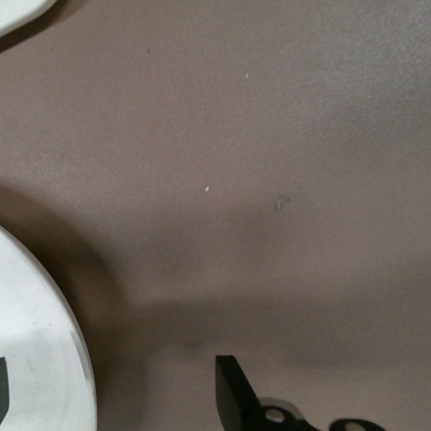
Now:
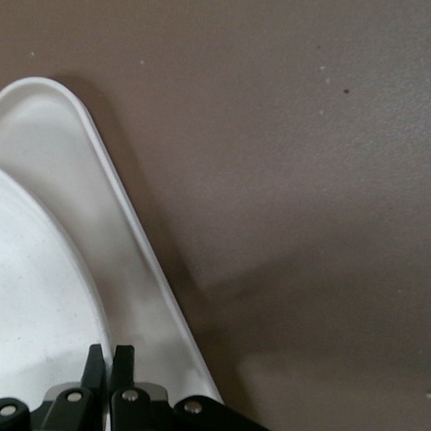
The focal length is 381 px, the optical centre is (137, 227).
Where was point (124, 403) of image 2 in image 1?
on the gripper
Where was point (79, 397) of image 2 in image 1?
on the gripper
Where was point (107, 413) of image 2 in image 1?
on the gripper
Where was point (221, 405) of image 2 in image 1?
on the gripper
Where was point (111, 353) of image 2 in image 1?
on the gripper
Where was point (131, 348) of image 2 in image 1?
on the gripper
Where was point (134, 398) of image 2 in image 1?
on the gripper
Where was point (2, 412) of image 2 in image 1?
on the gripper
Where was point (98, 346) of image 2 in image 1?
on the gripper
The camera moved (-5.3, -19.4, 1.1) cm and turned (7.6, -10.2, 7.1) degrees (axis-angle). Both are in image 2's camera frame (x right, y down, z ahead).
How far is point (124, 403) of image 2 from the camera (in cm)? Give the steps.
In image 1: it moves with the camera, so can't triangulate
Depth by eye ≈ 11.2 cm
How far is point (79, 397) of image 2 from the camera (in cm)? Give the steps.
In image 1: it moves with the camera, so can't triangulate
Depth by eye ≈ 11.6 cm
